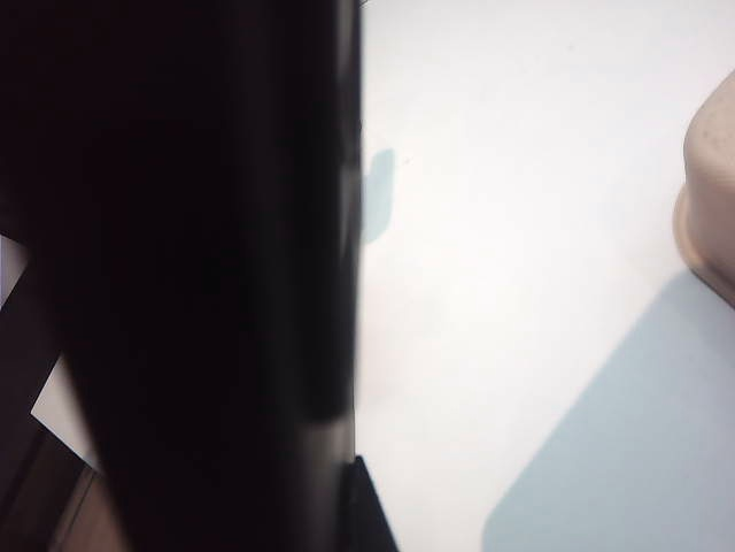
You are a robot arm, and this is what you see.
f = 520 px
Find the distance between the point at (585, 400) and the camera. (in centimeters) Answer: approx. 20.9 cm
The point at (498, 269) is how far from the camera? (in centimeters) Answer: approx. 27.3 cm
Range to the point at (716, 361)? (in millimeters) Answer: approx. 182 mm
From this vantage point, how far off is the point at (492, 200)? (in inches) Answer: approx. 11.8 in
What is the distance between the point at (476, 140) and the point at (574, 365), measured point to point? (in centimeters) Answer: approx. 17.1 cm
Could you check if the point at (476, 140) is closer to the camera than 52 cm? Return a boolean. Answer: true
